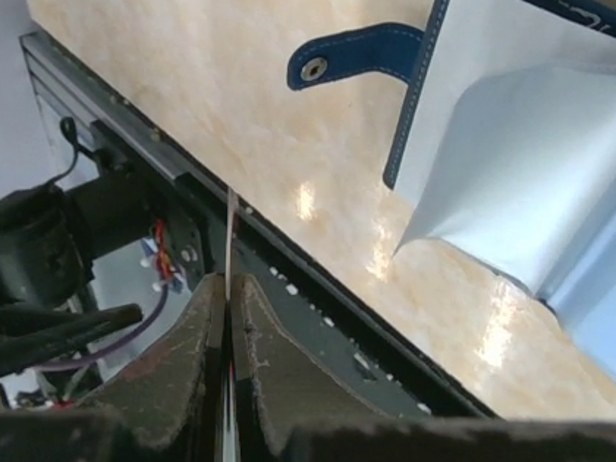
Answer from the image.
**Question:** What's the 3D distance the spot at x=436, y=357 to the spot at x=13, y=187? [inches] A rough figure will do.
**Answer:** About 26 inches, straight-line.

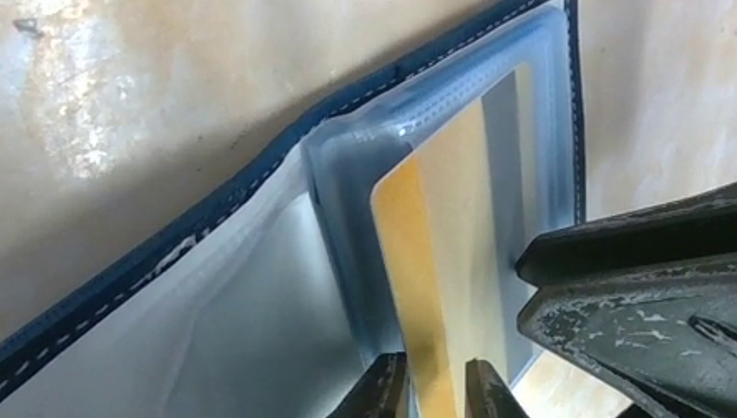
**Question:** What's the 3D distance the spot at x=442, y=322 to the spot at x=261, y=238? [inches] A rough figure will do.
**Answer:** About 2 inches, straight-line.

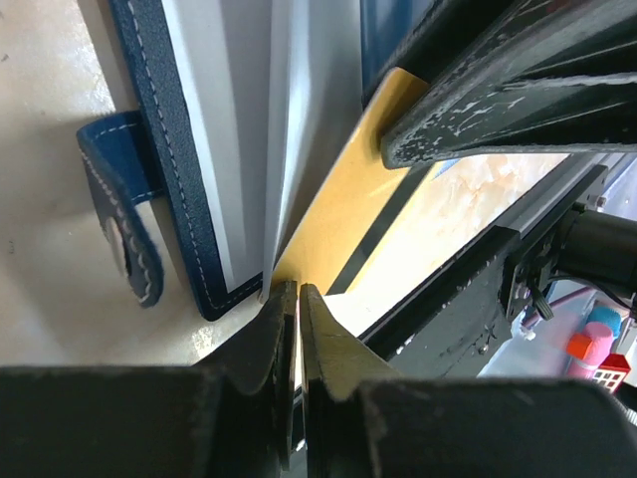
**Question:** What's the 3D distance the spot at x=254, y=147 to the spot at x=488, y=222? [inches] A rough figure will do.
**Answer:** About 8 inches, straight-line.

